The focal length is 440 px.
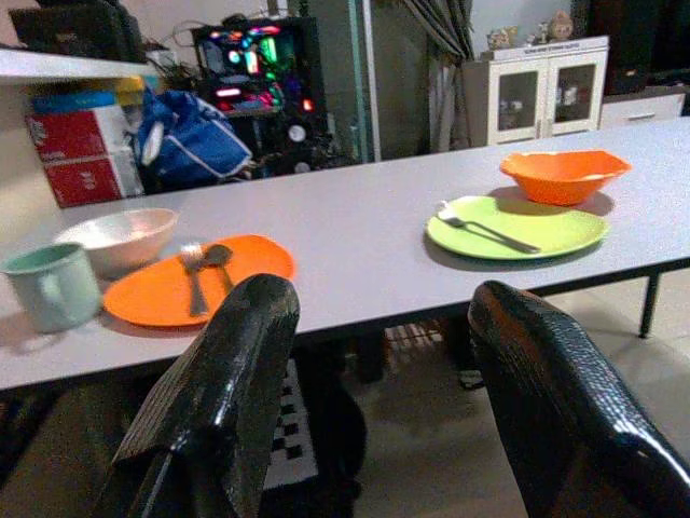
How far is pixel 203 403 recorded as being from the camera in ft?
0.200

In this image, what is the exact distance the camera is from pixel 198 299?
50.0 centimetres

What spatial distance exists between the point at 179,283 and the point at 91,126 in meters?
0.649

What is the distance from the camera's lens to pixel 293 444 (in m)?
0.881

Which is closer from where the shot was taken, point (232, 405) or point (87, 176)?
point (232, 405)

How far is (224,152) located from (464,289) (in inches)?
32.93

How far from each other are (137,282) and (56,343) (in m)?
0.118

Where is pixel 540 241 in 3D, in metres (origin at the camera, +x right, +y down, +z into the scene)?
(0.239, -0.021, 0.548)

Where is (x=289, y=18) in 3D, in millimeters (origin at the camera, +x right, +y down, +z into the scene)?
(-188, -758, 1388)

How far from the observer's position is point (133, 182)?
3.462ft

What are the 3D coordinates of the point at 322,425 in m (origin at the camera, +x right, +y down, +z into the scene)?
(-0.054, 0.347, 0.913)

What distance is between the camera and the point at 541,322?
7.4cm

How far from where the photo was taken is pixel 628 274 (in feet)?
1.546

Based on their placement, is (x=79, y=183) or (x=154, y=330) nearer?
(x=154, y=330)

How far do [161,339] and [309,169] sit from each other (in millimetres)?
971

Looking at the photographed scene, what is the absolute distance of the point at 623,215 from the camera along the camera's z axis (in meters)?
0.605

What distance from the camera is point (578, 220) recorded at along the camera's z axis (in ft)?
1.923

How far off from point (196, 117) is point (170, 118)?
0.063 metres

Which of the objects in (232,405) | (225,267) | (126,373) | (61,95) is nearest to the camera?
(232,405)

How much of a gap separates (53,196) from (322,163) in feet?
2.194

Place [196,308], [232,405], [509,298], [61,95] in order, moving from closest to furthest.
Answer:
[232,405] → [509,298] → [196,308] → [61,95]

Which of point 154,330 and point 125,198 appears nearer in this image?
point 154,330

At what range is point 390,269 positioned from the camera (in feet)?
1.730
